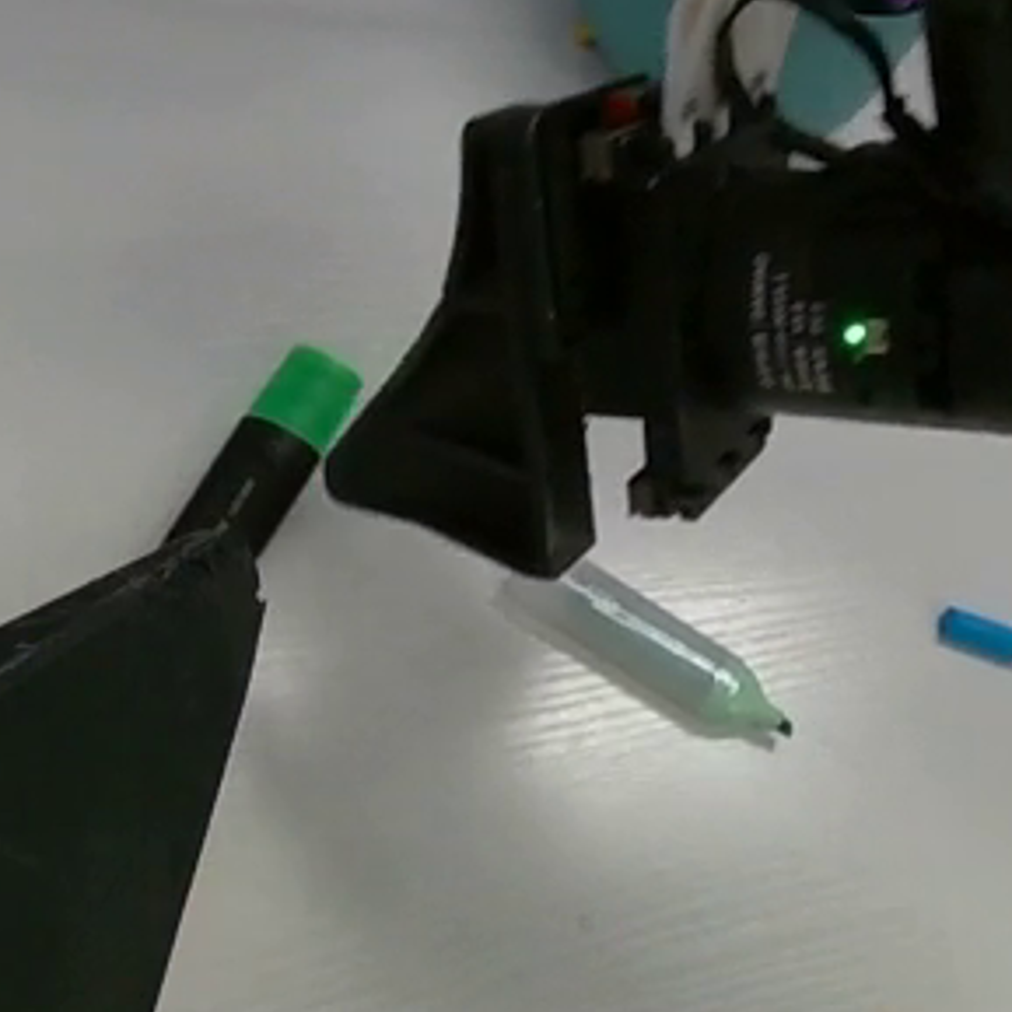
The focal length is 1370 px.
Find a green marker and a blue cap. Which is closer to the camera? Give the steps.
Green marker: pixel (253, 484), depth ≈ 40.3 cm
Blue cap: pixel (968, 632), depth ≈ 49.2 cm
Depths: 40.3 < 49.2
Closer: green marker
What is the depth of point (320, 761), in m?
0.385
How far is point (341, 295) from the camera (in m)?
0.465
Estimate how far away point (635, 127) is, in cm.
27.9
